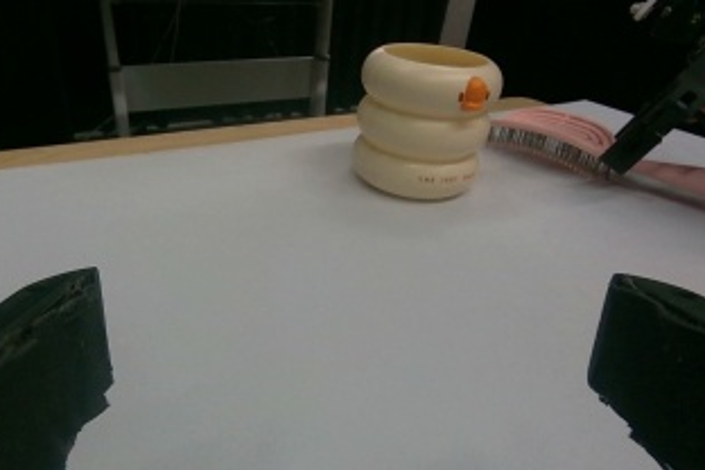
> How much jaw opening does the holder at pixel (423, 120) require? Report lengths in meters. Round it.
0.10 meters
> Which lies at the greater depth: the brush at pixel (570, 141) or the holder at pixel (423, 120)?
the brush
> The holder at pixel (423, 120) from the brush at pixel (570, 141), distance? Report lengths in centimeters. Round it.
18 centimeters
